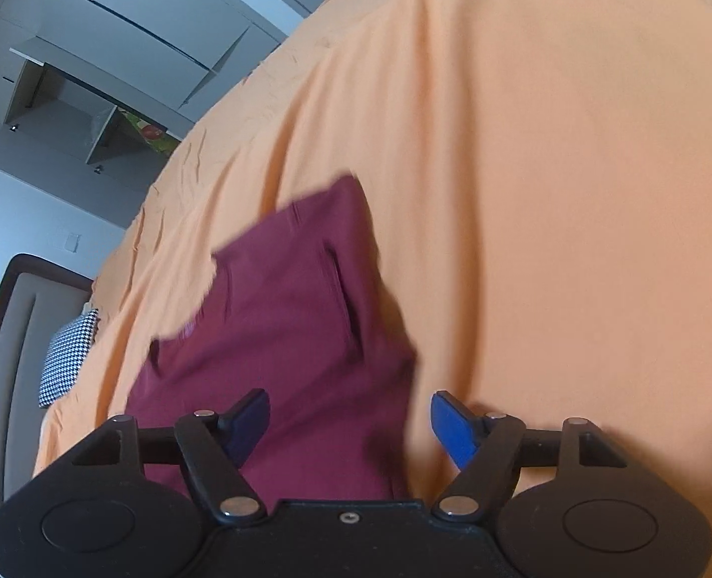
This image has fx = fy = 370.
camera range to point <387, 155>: 26 centimeters.
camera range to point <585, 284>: 14 centimeters.
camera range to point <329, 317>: 24 centimeters.
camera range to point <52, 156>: 203 centimeters.
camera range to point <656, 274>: 12 centimeters.
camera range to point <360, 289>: 22 centimeters.
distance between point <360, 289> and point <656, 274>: 16 centimeters.
